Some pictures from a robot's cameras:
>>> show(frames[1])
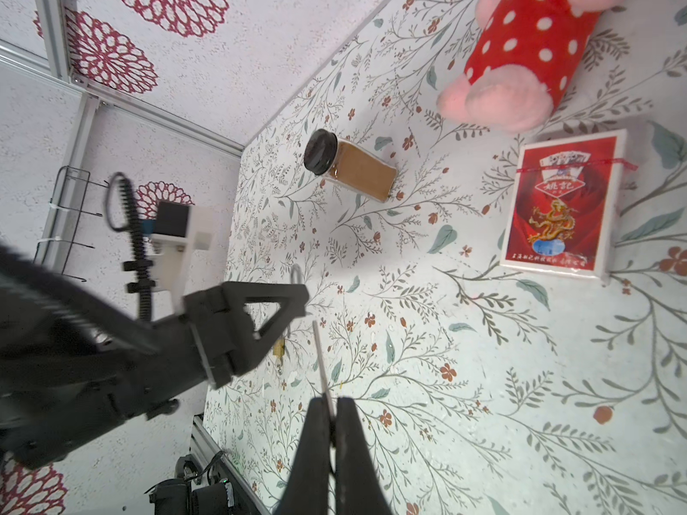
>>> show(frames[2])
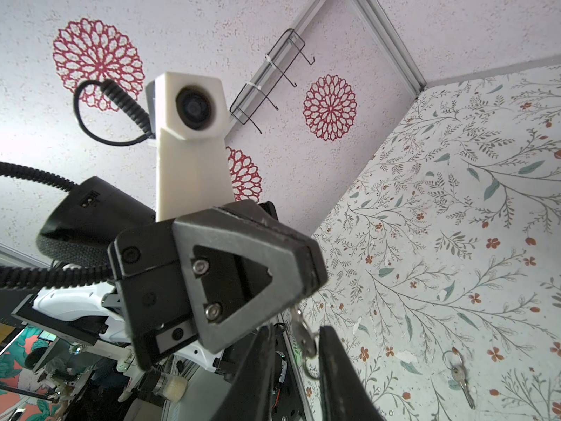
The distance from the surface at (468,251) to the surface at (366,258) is 19 centimeters.
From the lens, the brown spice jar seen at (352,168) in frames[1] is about 30 centimeters away.
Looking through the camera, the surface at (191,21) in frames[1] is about 52 centimeters away.
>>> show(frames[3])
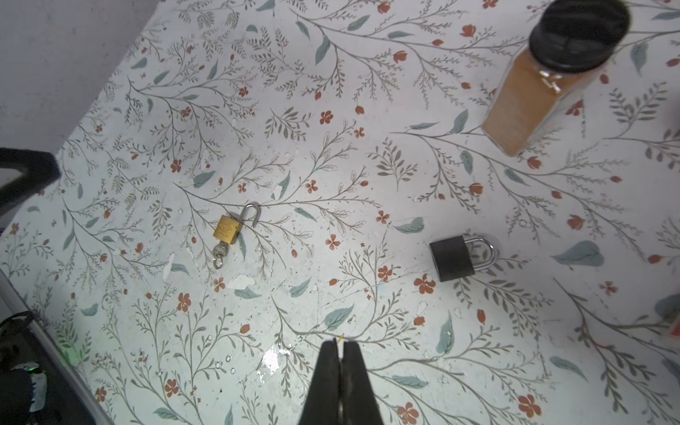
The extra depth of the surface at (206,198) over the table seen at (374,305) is 8 centimeters.
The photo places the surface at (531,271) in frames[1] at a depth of 21 centimeters.
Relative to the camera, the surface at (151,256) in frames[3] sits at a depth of 31 centimeters.
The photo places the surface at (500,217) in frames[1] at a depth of 25 centimeters.
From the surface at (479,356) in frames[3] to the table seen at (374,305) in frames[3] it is 9 centimeters.
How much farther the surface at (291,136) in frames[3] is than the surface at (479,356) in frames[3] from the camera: 10 centimeters.
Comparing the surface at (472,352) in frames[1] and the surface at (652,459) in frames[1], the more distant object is the surface at (472,352) in frames[1].
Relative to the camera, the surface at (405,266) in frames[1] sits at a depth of 32 centimeters.
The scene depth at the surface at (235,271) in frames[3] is 28 centimeters.
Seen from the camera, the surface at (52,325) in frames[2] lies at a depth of 37 centimeters.
